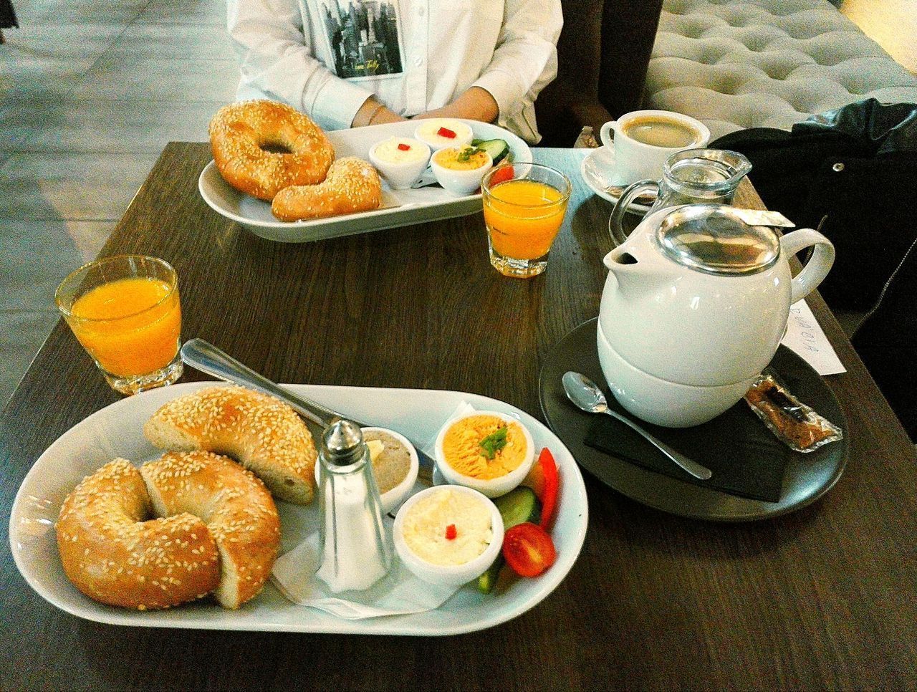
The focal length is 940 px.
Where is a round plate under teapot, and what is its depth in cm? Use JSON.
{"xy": [673, 489], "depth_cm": 61.3}
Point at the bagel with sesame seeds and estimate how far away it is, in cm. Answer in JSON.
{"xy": [169, 533], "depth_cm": 54.7}
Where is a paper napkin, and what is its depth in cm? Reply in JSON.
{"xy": [370, 599], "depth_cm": 56.1}
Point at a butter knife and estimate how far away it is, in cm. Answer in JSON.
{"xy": [264, 385], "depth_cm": 66.3}
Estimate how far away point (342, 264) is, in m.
0.844
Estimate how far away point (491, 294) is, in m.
0.813
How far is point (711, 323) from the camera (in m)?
0.587
